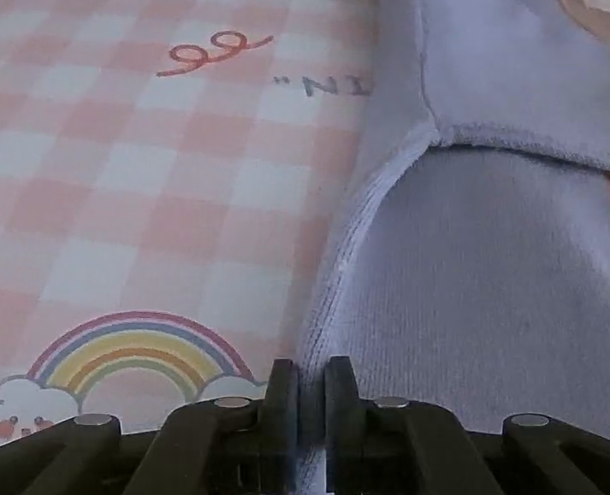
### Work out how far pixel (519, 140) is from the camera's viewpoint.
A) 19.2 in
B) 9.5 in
B) 9.5 in

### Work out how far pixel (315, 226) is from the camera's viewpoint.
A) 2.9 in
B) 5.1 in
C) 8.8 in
C) 8.8 in

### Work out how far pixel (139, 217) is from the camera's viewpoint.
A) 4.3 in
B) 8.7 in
B) 8.7 in

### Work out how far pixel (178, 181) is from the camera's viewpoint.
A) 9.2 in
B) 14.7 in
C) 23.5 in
A) 9.2 in

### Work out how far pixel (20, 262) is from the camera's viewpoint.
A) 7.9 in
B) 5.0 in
A) 7.9 in

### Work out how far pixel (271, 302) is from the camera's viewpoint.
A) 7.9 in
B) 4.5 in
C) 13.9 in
A) 7.9 in

